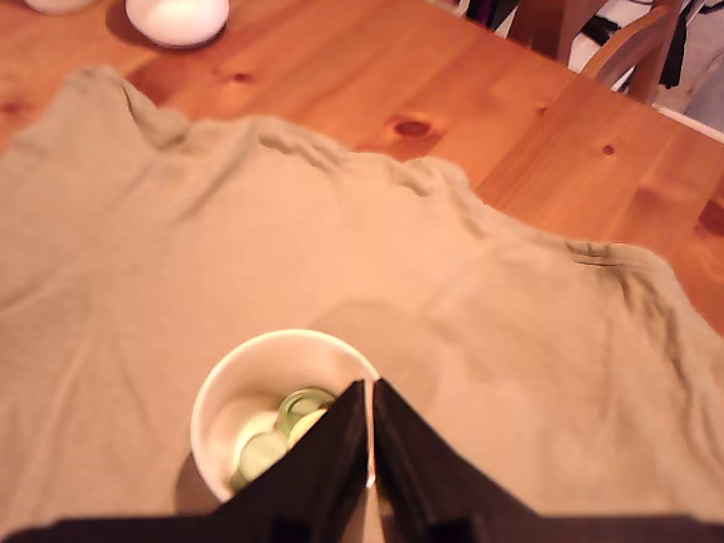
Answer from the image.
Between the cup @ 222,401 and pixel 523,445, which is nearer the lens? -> The cup @ 222,401
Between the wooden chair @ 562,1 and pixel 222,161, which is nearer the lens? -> Pixel 222,161
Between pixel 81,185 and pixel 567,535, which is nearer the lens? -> Pixel 567,535
